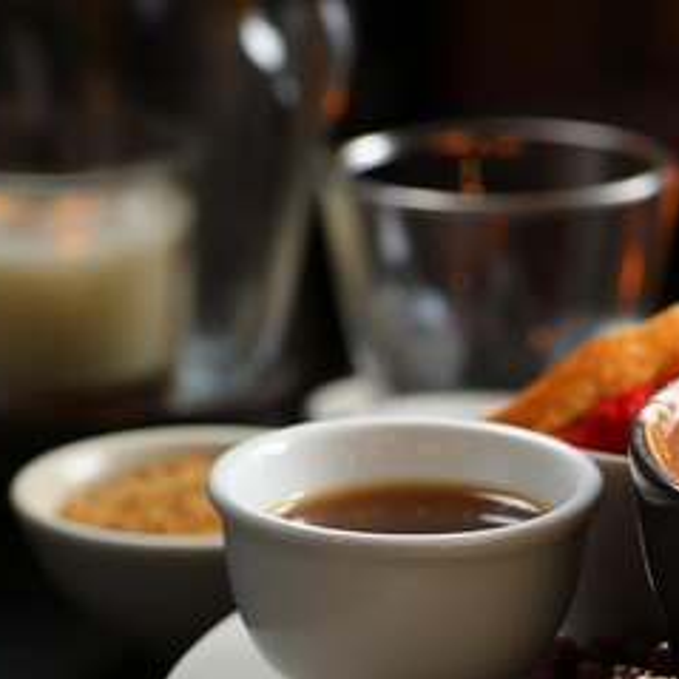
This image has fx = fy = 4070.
From the camera's viewpoint, is the small white cup closer in than the surface at (149, 134)? Reply YES or NO.
YES.
From the camera's viewpoint, is the surface at (473, 63) closer in than the surface at (129, 1)? Reply YES or NO.
NO.
What distance separates the surface at (305, 654) from the camera, in centimetres? No need to be exact. Reply in plain English.
The range from the camera to the surface at (305, 654) is 79cm.
Compute the norm of the vector from the surface at (129, 1) to the small white cup located at (399, 589). [centimetres] No need to be exact. Reply in plain English.
The straight-line distance between the surface at (129, 1) and the small white cup located at (399, 589) is 37cm.
